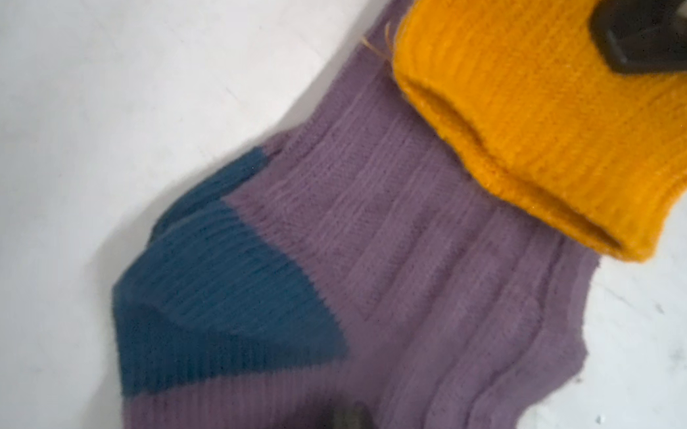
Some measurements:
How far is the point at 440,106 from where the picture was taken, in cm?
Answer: approx. 10.1 cm
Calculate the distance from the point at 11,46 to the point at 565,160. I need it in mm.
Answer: approx. 130 mm
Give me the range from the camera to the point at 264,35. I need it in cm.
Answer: approx. 11.2 cm
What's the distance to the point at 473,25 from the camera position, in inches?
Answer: approx. 3.7 in
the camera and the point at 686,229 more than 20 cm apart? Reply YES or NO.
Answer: NO
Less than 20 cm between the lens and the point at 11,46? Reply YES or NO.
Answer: YES
